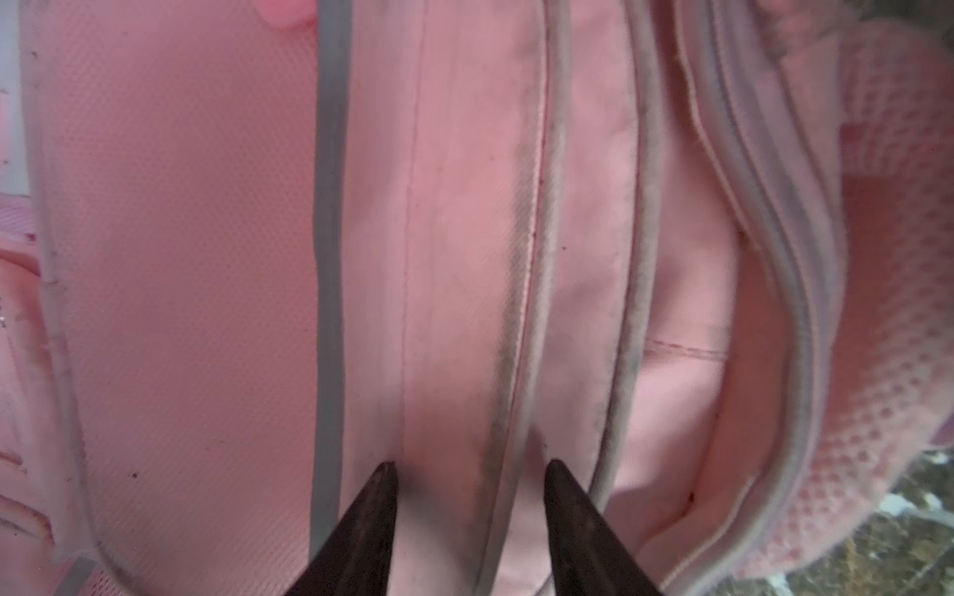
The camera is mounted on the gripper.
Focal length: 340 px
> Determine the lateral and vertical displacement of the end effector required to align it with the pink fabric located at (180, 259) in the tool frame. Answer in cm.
left: 8.4 centimeters and up: 5.0 centimeters
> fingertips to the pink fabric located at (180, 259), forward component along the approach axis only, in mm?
approximately 32 millimeters
